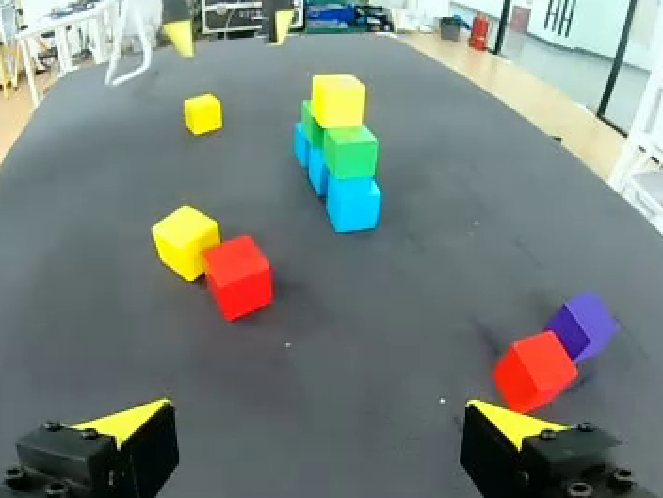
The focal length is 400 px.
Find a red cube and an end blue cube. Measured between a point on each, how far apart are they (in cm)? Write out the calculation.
Red cube: pixel (236, 266), depth ≈ 20.7 cm
End blue cube: pixel (353, 200), depth ≈ 26.5 cm
Difference across the image ≈ 7.8 cm
Depth difference = 26.5 - 20.7 = 5.8 cm
Distance = sqrt(difference across the image^2 + depth difference^2) = sqrt(7.8^2 + 5.8^2) = 9.7 cm
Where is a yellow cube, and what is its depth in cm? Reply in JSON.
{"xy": [185, 232], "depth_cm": 22.2}
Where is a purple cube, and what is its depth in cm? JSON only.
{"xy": [582, 323], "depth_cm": 19.6}
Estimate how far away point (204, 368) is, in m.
0.194
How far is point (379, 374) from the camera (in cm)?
19.8
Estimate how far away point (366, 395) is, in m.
0.190
